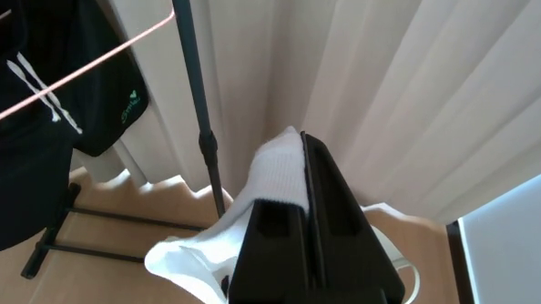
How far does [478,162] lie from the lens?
89.4cm

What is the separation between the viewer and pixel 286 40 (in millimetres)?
630

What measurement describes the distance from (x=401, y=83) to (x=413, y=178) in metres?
0.489

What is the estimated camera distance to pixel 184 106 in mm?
884

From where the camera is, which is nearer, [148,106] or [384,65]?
[384,65]

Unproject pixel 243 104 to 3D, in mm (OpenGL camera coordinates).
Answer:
(-75, 134, -837)

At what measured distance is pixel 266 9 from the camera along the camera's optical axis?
0.575 meters

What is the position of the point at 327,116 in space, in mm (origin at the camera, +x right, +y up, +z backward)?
(161, 98, -829)

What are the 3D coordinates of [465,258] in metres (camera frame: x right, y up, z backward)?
(0.803, -0.436, -1.171)

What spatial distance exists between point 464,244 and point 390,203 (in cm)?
34.8

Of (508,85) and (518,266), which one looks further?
(518,266)

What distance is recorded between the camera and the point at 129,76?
73.0 cm

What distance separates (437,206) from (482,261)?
0.817 feet

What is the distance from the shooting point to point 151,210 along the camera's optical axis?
131.7 centimetres

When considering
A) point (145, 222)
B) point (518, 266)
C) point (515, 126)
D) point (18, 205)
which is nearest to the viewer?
point (18, 205)

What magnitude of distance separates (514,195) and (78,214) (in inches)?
67.41

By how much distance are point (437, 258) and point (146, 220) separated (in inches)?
50.91

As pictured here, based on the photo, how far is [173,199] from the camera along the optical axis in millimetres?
1353

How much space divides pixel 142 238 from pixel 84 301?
0.964 ft

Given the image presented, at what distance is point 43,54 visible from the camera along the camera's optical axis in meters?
0.508

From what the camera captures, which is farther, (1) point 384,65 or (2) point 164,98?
(2) point 164,98

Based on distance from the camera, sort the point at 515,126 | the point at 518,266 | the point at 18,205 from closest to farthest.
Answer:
the point at 18,205, the point at 515,126, the point at 518,266

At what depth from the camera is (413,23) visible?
546 millimetres
